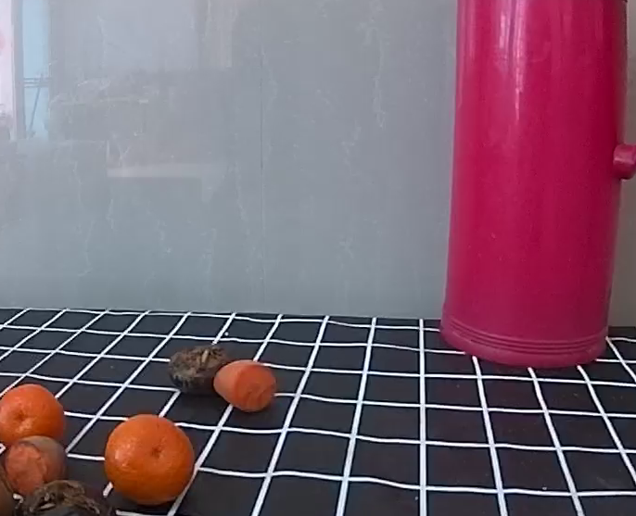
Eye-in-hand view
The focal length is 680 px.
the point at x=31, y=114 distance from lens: 616 millimeters
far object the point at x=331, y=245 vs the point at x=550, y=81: the point at x=331, y=245
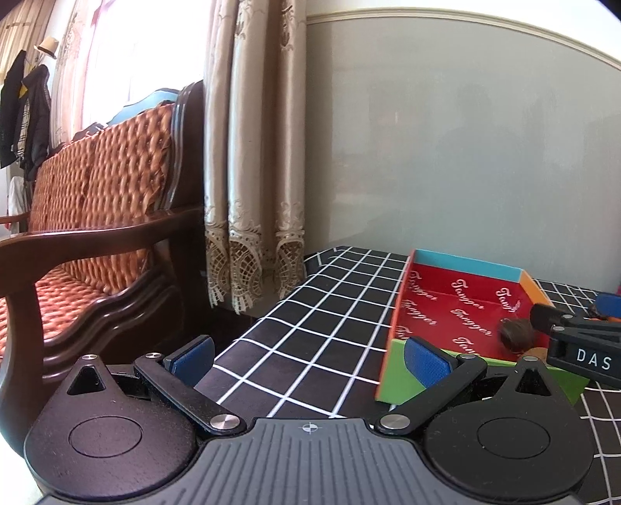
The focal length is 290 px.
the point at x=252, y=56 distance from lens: 439 millimeters
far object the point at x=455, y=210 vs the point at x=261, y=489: the point at x=455, y=210
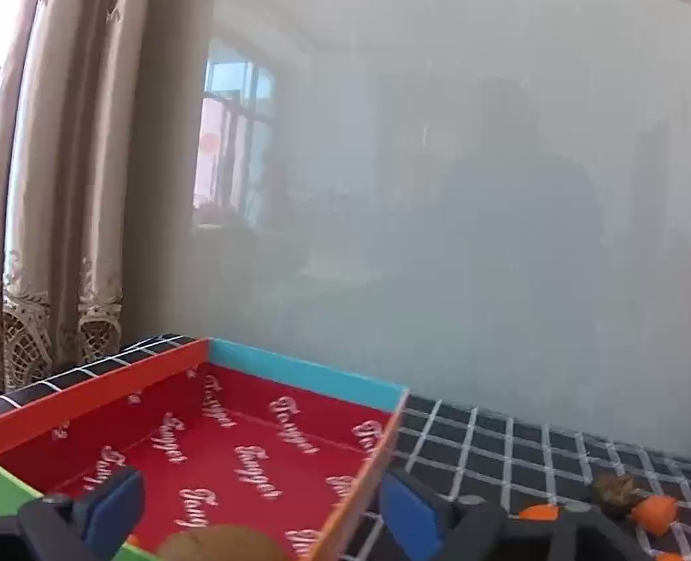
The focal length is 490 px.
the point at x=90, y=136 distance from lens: 566 millimeters
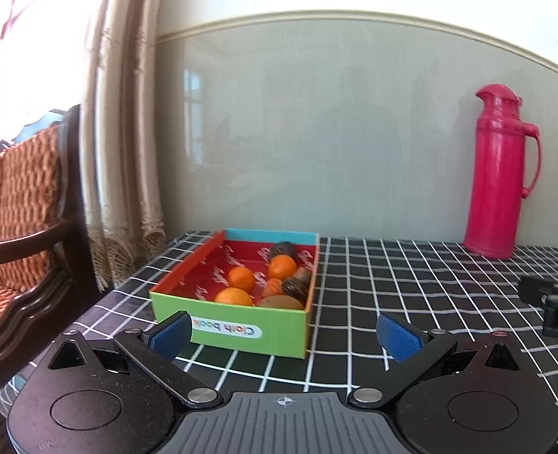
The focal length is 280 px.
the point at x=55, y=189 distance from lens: 606 millimeters
